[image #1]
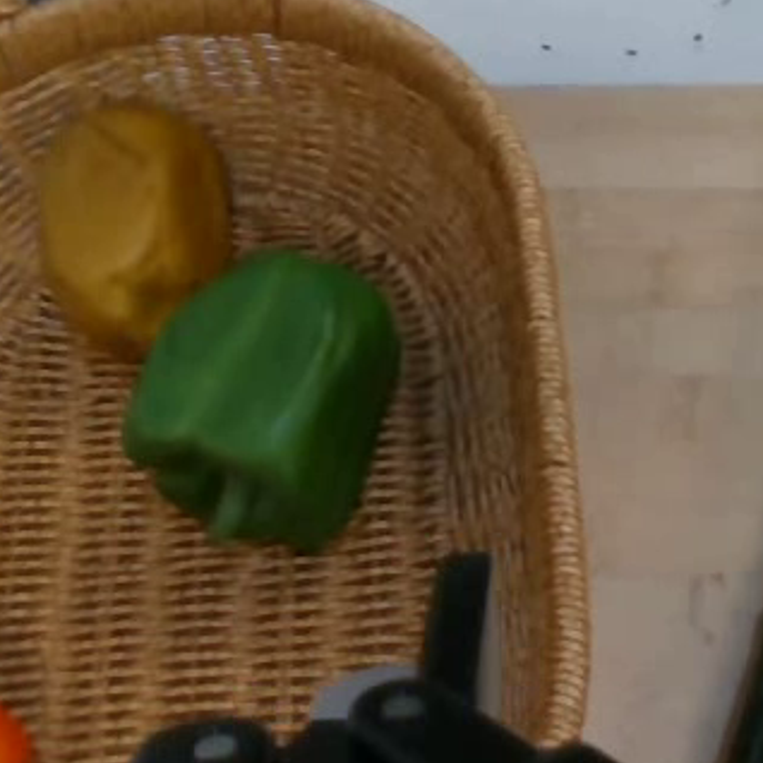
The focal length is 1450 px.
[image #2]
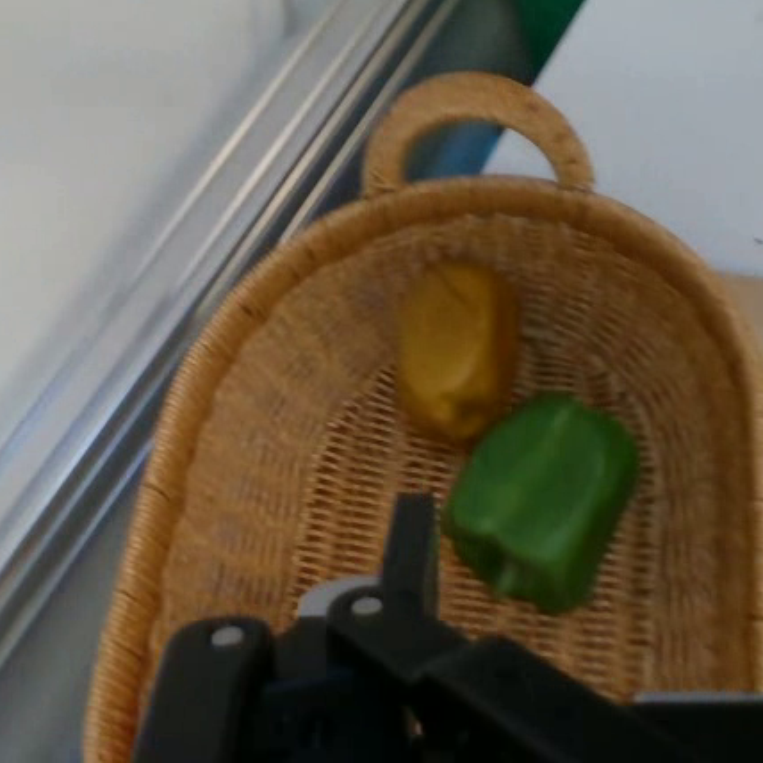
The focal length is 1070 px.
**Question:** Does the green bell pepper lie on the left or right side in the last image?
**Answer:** right

